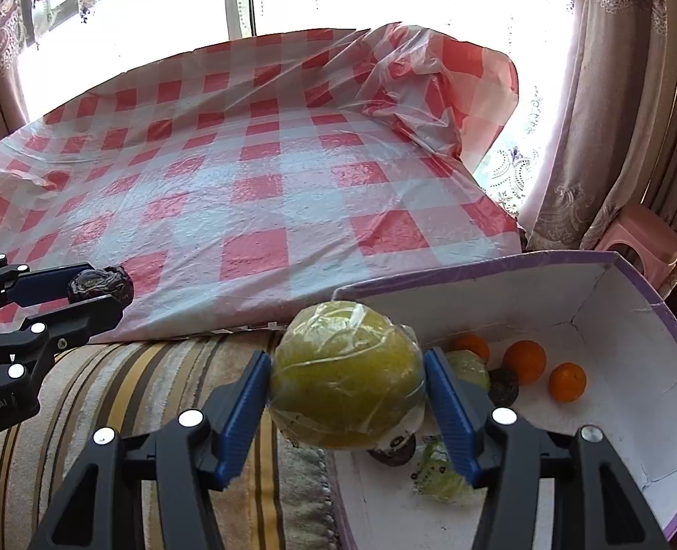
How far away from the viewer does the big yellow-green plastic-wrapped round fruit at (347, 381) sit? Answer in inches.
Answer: 3.7 in or so.
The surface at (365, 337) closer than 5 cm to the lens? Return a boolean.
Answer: false
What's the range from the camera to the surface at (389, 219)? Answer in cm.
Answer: About 27.8 cm from the camera.
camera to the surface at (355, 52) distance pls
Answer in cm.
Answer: Close to 48.6 cm.
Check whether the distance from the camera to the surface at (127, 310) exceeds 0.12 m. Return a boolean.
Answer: true
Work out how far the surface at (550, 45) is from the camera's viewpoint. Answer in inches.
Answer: 24.2 in.
